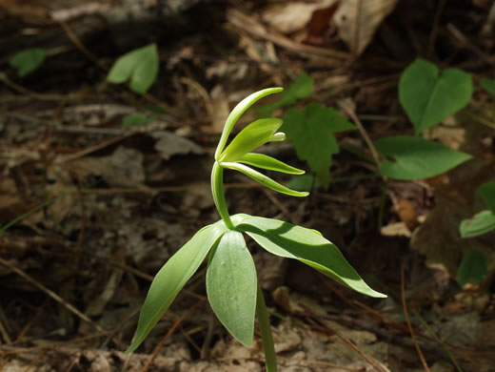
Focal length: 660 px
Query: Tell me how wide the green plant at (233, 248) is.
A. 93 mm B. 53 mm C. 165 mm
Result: B.
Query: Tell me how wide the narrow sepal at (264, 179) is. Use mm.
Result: 2 mm
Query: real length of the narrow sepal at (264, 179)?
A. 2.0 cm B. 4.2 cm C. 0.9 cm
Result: A.
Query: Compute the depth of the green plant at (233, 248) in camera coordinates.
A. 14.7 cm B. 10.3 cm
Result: A.
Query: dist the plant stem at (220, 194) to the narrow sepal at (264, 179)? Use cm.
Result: 1.2 cm
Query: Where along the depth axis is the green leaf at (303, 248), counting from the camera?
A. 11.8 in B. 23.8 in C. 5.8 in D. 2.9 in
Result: C.
